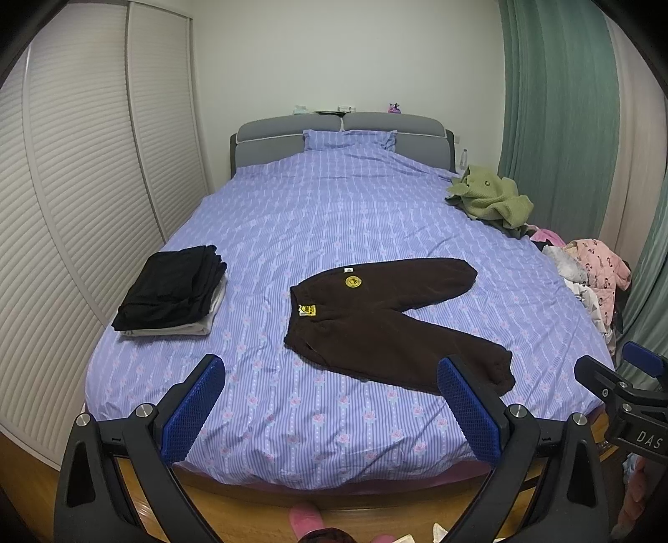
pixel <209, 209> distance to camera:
123 cm
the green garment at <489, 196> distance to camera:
99 cm
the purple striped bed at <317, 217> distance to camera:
101 cm
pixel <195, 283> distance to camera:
60 cm
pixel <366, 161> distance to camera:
151 cm
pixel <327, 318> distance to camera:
59 cm
